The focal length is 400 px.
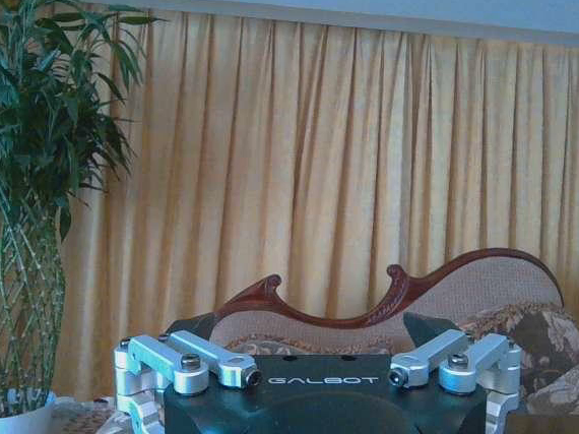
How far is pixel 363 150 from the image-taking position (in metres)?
2.40

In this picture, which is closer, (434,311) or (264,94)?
(434,311)

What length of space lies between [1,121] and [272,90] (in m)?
1.39

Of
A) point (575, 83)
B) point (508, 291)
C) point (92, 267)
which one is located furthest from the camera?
point (575, 83)

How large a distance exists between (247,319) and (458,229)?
1.47m

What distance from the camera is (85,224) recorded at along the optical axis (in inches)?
89.23

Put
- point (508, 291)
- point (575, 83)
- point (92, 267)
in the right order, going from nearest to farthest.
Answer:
point (508, 291)
point (92, 267)
point (575, 83)

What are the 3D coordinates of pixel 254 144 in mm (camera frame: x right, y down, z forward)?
(-207, -426, 2383)

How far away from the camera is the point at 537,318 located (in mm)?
1575

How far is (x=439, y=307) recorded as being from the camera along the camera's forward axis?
1.78 metres

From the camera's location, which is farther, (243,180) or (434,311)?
(243,180)

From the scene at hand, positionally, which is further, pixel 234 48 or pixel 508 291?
pixel 234 48

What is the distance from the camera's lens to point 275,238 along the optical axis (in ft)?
7.66

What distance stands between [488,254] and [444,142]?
848mm

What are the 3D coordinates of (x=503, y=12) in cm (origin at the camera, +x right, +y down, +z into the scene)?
(109.9, -104.9, 206.5)

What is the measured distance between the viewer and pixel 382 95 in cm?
241.9

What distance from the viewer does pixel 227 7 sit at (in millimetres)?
2306

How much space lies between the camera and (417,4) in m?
2.05

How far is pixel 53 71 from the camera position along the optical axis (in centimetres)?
158.9

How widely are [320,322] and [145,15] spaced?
6.292 feet

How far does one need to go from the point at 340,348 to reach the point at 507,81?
6.526ft

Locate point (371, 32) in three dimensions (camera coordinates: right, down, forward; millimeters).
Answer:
(497, -1123, 2450)

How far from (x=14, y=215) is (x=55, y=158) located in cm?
27.6
